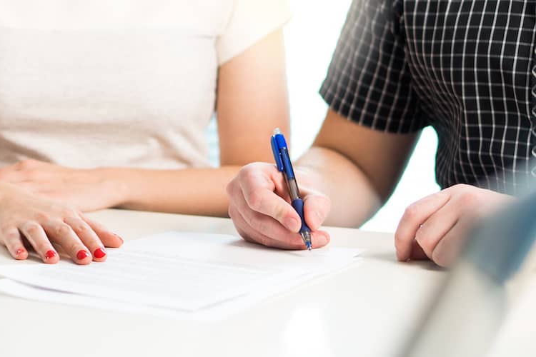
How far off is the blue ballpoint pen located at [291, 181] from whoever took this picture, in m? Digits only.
1.249
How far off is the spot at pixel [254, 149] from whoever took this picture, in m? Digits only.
1.720
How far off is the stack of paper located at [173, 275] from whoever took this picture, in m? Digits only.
1.090
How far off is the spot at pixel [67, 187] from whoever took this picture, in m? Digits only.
1.523
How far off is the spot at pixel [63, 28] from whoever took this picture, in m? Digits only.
1.736
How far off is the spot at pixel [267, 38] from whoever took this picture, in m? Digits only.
1.776
